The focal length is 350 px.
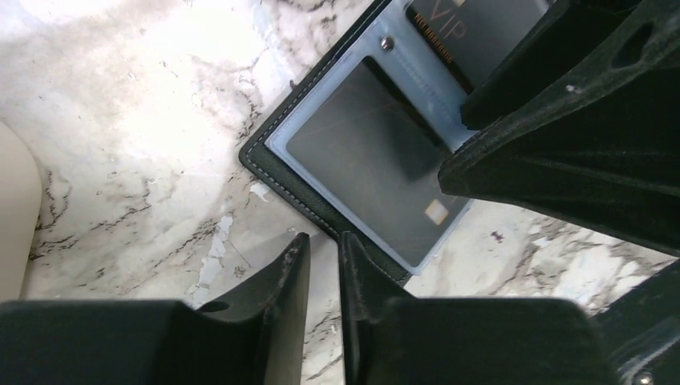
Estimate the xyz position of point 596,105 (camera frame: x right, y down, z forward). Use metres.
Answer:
(0.064, -0.023, 0.087)

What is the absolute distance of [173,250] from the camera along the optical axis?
0.146 metres

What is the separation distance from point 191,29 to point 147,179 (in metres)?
0.060

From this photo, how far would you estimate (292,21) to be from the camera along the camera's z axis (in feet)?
0.459

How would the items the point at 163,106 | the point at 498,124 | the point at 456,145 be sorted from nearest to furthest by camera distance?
the point at 498,124
the point at 163,106
the point at 456,145

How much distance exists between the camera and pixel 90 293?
5.51 inches

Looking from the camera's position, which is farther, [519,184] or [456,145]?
[456,145]

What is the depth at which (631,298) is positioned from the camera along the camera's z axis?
239 millimetres

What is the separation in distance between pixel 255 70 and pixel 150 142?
50 mm

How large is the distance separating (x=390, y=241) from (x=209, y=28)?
4.61 inches

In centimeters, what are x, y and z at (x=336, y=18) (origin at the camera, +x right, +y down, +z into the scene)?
(-0.3, -7.5, 14.5)

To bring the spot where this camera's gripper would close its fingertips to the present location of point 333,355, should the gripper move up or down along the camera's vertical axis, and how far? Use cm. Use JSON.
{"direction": "down", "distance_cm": 6.3}

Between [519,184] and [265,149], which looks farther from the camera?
[265,149]

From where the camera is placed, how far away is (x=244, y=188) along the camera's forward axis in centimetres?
14.9

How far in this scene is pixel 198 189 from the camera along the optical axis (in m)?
0.143

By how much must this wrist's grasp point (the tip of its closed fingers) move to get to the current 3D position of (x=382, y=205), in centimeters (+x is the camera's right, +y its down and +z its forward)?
(2.5, -1.5, 0.9)

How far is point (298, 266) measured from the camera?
10.5 cm

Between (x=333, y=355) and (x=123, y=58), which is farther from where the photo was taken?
(x=333, y=355)

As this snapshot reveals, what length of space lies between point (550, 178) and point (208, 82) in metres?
0.129

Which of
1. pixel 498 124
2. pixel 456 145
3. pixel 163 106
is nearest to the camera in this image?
pixel 498 124

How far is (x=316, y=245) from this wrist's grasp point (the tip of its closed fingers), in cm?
1.6

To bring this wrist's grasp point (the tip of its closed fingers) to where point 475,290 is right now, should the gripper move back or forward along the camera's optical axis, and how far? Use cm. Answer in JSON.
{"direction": "forward", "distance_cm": 4.8}

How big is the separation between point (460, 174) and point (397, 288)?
5.9cm

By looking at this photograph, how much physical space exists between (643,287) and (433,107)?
0.216 metres

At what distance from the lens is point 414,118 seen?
15.4 centimetres

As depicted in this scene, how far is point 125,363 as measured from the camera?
0.099 feet

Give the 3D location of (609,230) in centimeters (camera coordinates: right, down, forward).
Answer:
(8.2, 1.1, 10.7)
